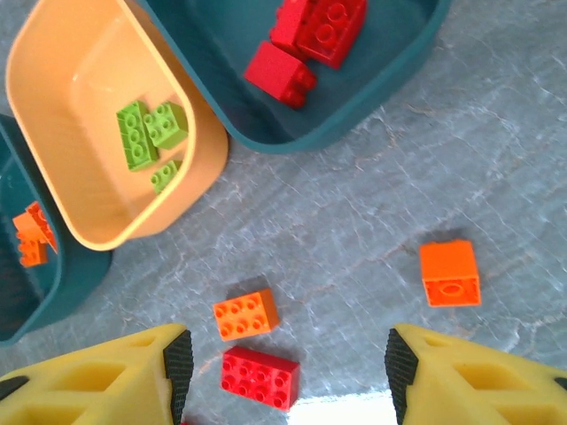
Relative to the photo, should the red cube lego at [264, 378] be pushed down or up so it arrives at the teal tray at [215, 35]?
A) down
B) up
B
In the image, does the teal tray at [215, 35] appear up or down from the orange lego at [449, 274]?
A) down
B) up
B
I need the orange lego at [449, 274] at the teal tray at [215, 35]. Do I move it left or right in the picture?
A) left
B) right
A
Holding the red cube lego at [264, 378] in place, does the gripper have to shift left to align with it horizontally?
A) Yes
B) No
A
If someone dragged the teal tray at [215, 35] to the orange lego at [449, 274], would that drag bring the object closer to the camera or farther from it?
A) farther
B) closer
B
